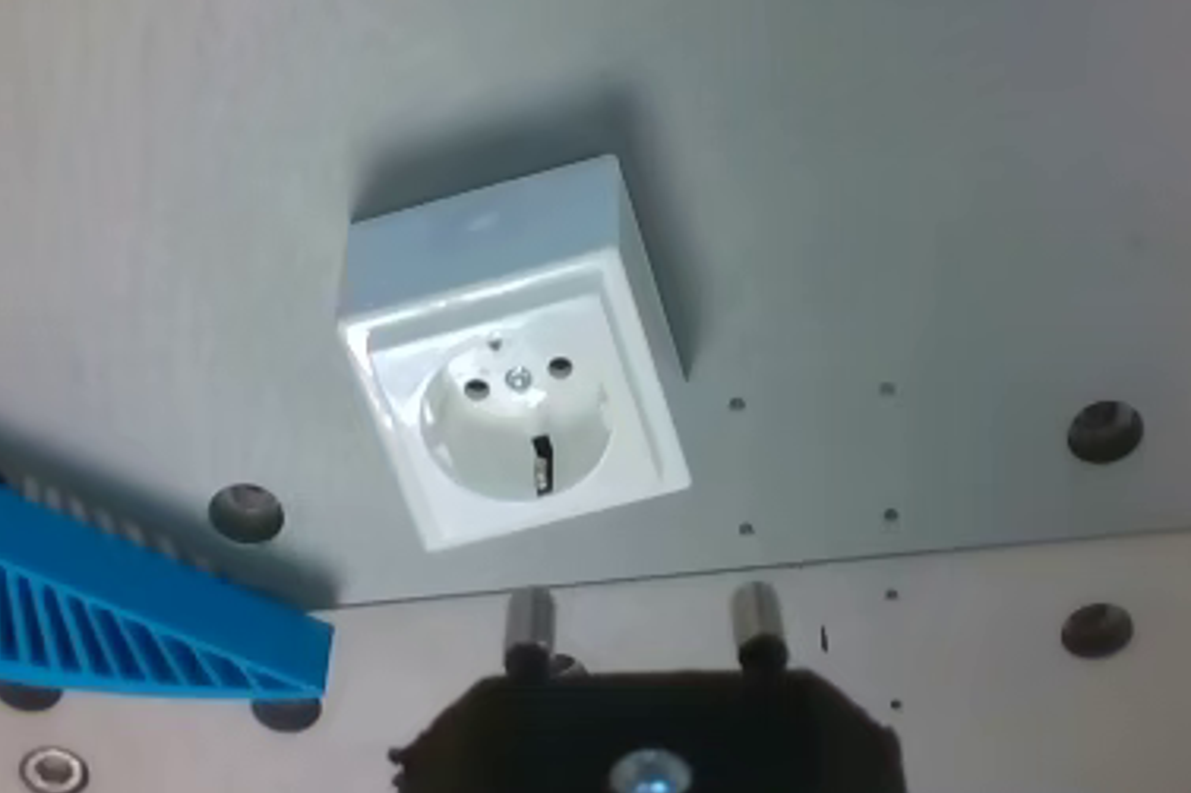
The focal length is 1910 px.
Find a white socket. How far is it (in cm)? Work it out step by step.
Location: (507, 333)
Edge pixels: (466, 193), (556, 519)
Size in the image = √((556 - 466)² + (519 - 193)²) = 338 px
Real size ≈ 7.4 cm
Depth = focal length · real size / size in the image = 1910 · 7.4 / 338 = 41.8 cm
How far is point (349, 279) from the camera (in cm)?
40.9
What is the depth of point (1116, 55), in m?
0.414
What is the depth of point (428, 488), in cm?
41.1
